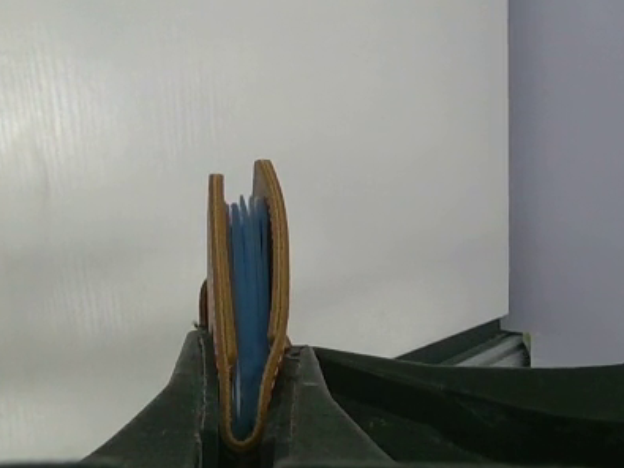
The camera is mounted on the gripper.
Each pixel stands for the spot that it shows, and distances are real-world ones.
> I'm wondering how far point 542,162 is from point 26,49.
22.9in
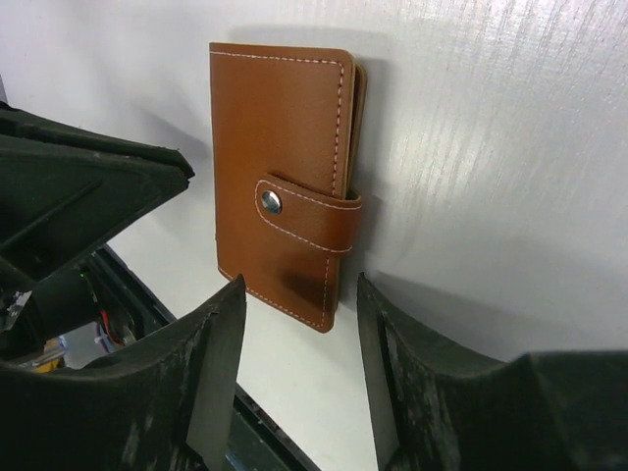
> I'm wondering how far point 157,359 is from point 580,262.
4.1in
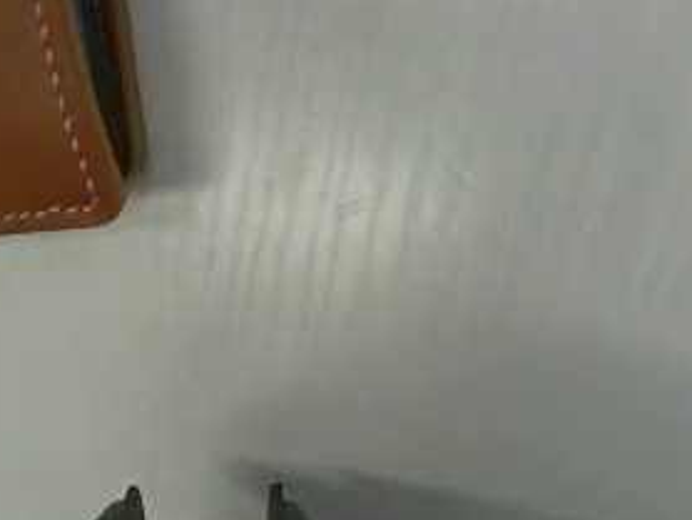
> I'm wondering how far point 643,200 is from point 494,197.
0.7in
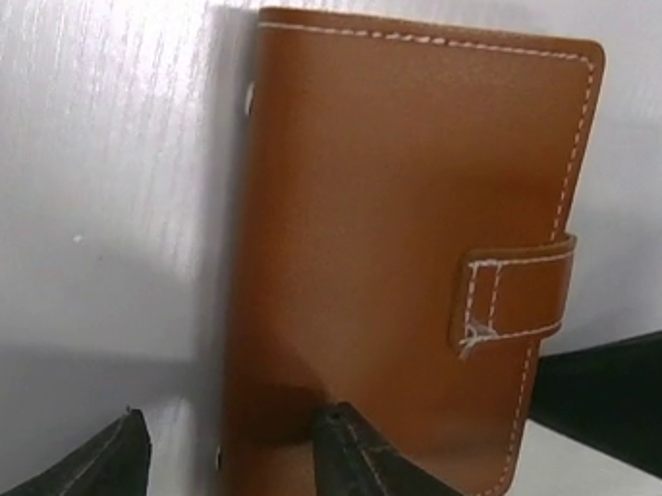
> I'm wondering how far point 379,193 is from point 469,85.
1.0in
